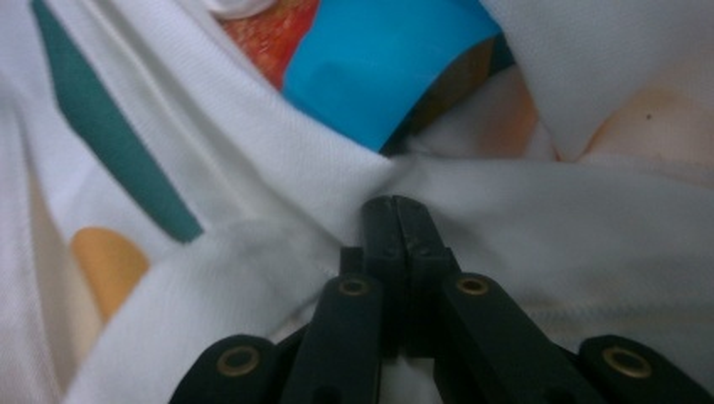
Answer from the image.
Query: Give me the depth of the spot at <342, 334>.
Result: 0.059 meters.
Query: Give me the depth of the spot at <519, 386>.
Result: 0.048 meters.
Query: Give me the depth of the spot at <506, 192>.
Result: 0.127 meters.
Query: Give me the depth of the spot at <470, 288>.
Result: 0.071 meters.
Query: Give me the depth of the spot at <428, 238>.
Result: 0.085 meters.
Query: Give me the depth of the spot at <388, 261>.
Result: 0.079 meters.
